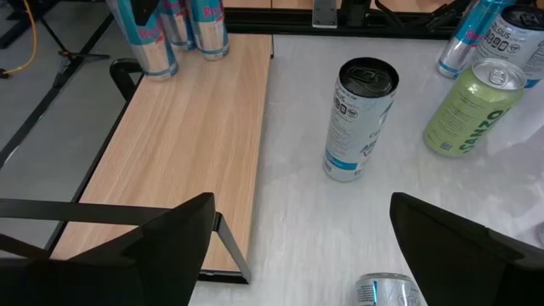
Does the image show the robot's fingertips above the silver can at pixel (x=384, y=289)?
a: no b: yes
b
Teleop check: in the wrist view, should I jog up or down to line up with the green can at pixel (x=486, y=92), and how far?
up 1.9cm
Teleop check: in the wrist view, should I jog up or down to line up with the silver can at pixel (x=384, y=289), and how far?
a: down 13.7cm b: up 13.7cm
a
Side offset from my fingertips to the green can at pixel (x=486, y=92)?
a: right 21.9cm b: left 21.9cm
a
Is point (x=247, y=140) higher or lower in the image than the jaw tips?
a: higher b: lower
a
